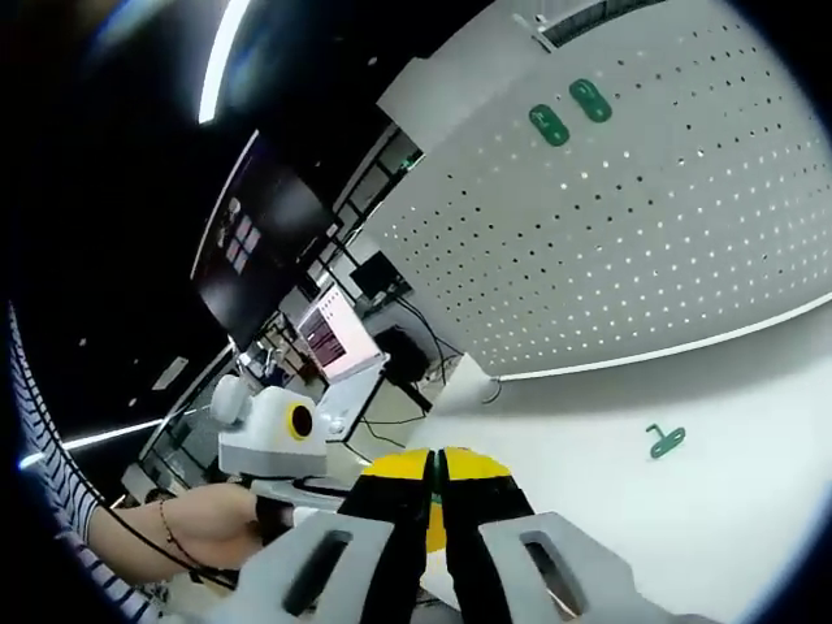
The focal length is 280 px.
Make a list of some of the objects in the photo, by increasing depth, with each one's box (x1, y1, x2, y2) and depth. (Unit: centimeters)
green hook: [529, 104, 569, 147], 19.2 cm
large black monitor: [191, 133, 338, 350], 54.1 cm
silver laptop: [298, 286, 389, 441], 77.5 cm

